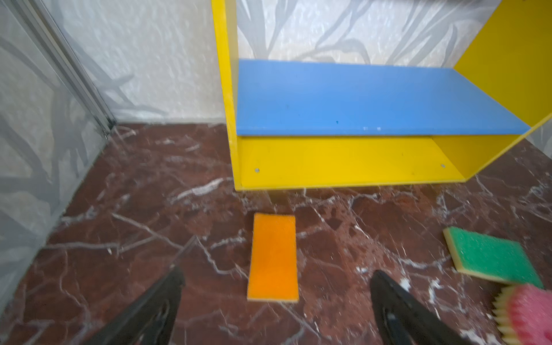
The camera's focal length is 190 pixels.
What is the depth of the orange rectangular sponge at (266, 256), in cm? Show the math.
Physical span ≈ 6.6 cm
Opposite edges: (251, 256), (296, 258)
Apparent span = √((296 − 251)² + (258 − 256)²) = 45 px
Distance from the camera = focal length × physical span ÷ apparent span = 190 × 6.6 ÷ 45 = 27.9 cm
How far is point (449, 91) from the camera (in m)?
0.379
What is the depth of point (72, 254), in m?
0.284
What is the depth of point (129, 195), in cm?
35.0
